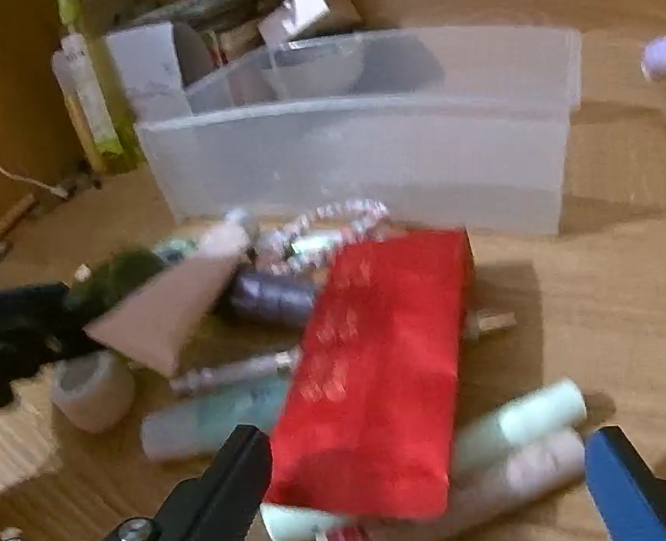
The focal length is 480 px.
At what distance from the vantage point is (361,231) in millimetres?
227

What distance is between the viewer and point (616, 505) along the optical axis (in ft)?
0.244

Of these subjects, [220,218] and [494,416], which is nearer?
[494,416]

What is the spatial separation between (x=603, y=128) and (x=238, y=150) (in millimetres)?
256

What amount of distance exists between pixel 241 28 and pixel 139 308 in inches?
13.55

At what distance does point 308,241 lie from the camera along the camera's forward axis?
0.241 metres

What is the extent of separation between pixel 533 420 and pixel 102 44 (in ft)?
1.595

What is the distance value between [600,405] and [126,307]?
17.3 centimetres

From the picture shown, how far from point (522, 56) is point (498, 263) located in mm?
181

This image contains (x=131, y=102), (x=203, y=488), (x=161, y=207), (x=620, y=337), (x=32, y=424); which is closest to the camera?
(x=203, y=488)

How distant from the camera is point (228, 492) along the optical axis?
84mm

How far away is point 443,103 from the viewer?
193 millimetres

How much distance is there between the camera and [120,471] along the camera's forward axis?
174mm

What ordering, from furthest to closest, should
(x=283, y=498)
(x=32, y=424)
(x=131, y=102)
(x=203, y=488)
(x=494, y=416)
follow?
(x=131, y=102) → (x=32, y=424) → (x=494, y=416) → (x=283, y=498) → (x=203, y=488)

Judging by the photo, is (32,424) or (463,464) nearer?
(463,464)

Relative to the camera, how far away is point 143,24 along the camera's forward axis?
0.382 meters

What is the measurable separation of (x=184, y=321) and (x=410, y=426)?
9.1cm

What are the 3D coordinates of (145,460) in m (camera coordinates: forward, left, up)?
(0.176, 0.081, -0.075)

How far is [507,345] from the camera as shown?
0.571 ft

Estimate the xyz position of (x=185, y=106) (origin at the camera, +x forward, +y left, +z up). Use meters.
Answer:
(0.314, 0.108, 0.116)

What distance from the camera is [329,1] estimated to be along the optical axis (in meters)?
0.390

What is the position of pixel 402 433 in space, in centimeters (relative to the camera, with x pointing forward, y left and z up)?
(12.2, -1.8, -4.4)

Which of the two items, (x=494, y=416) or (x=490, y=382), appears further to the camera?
(x=490, y=382)
